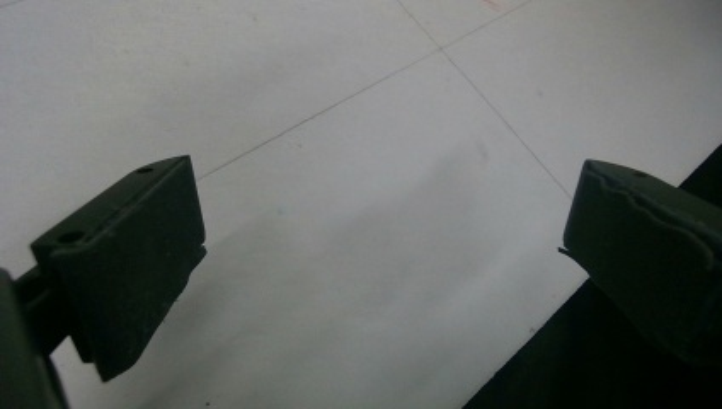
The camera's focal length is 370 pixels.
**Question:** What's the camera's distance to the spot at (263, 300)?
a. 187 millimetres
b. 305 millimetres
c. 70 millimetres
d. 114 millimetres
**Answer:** d.

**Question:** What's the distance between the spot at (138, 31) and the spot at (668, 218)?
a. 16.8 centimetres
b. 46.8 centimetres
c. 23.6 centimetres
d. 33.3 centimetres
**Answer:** a.

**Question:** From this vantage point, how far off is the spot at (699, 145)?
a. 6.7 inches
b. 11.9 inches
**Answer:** a.

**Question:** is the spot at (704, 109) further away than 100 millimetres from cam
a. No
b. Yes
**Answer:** b.

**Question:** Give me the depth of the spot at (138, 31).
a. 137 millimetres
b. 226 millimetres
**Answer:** a.

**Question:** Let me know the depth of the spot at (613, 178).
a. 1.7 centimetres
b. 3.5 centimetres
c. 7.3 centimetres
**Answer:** c.

